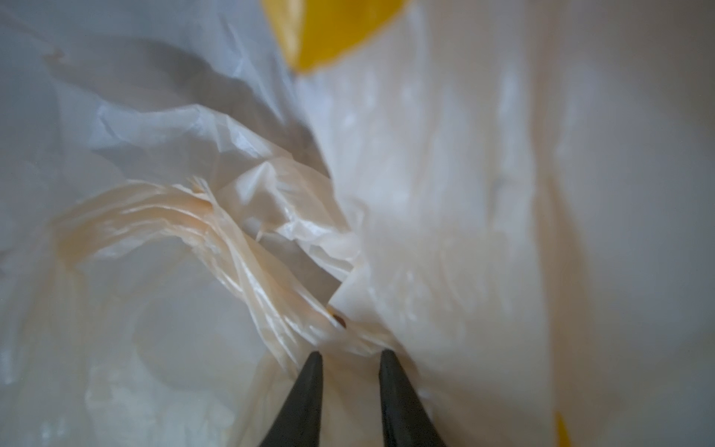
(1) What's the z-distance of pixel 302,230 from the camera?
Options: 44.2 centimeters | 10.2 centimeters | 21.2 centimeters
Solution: 10.2 centimeters
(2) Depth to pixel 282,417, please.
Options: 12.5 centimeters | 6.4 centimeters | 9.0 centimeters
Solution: 6.4 centimeters
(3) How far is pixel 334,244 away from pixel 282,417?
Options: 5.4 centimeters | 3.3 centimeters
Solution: 5.4 centimeters
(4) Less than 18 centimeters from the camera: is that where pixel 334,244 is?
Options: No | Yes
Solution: Yes
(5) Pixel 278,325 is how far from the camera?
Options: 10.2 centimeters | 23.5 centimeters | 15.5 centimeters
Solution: 10.2 centimeters
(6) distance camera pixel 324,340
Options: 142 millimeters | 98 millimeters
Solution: 98 millimeters
